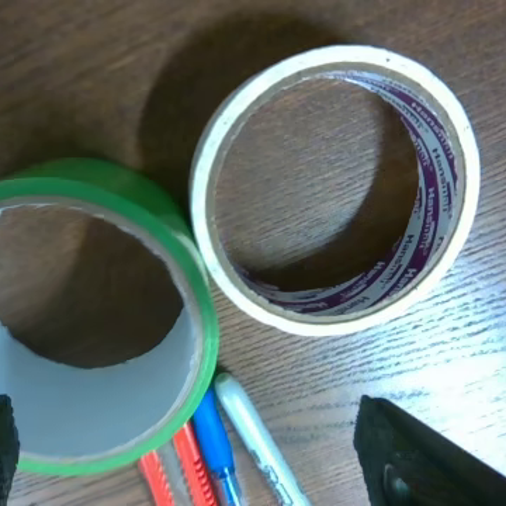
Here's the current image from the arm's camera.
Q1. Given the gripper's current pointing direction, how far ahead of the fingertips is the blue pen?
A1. Around 6.6 cm

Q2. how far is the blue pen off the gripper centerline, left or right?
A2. 0.7 cm right

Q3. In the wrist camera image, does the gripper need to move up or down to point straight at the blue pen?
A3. Down

